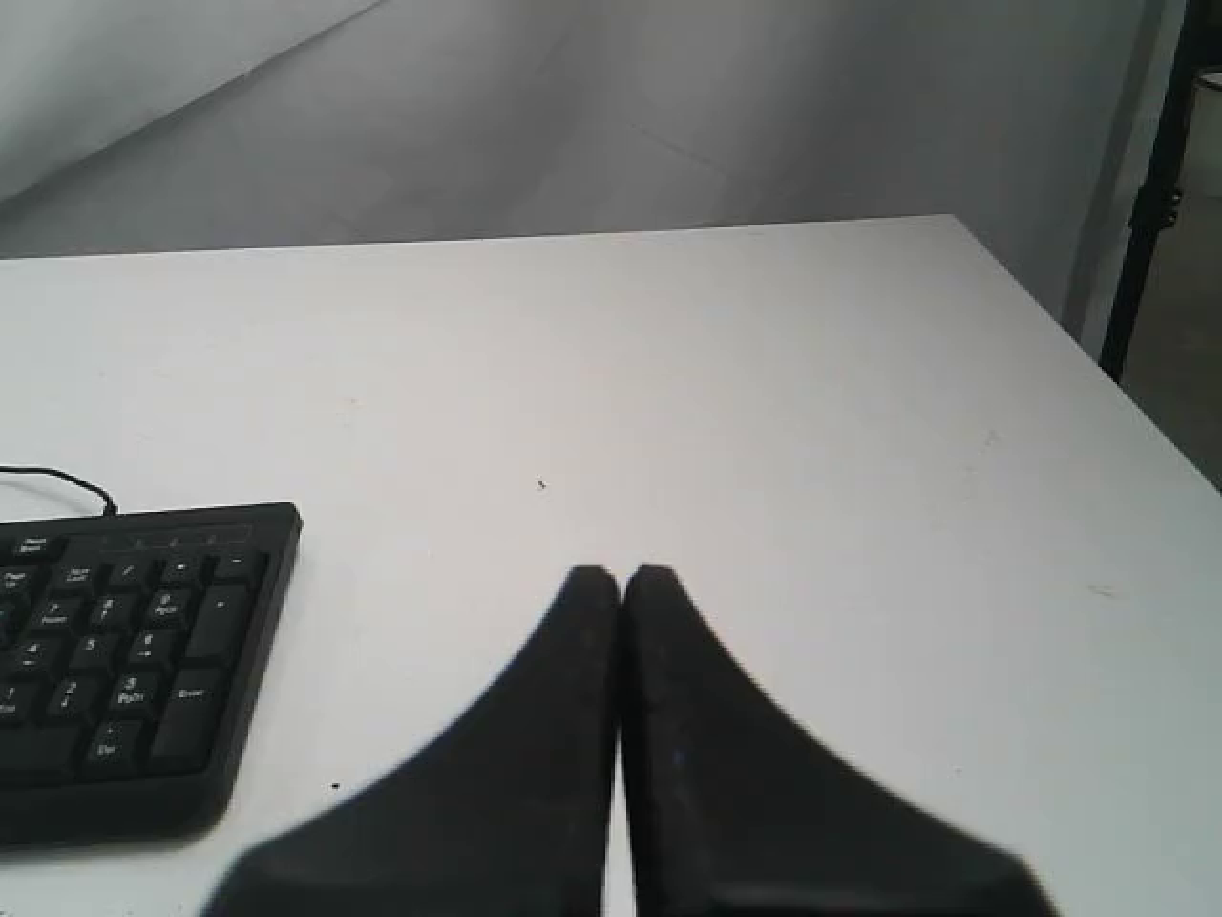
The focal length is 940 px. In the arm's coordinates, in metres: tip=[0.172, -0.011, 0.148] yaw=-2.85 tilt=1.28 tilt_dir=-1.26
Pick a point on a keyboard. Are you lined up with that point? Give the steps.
Keyboard: pixel (132, 660)
Going straight down, the gripper lands: below the picture
Gap right in the picture ≈ -0.166 m
Gap up in the picture ≈ 0.129 m
Picture right, in the arm's axes = (cos(yaw), sin(yaw)) = (cos(-2.85), sin(-2.85)) = (-0.958, -0.287)
Picture up, in the arm's axes = (-sin(yaw), cos(yaw)) = (0.287, -0.958)
Move = gap right × picture right + gap up × picture up = -0.166 × (-0.958, -0.287) + 0.129 × (0.287, -0.958) = (0.196, -0.076) m
Goal = tip + move = (0.172, -0.011) + (0.196, -0.076) = (0.368, -0.087) m
Length of the move = √(0.196² + (-0.076)²) = 0.210 m
Lined up (within 0.02 m)? 0.210 ≥ 0.02, so no
